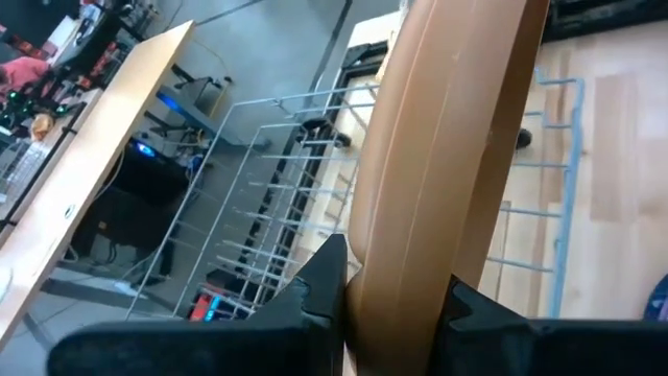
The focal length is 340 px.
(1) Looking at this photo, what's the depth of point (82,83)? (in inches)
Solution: Close to 91.5 inches.
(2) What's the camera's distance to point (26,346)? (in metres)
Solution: Depth: 2.720 metres.
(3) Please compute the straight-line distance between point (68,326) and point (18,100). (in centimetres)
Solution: I get 165.5 centimetres.
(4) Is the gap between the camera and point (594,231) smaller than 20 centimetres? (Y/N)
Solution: N.
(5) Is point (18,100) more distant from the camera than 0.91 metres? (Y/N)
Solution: Y.
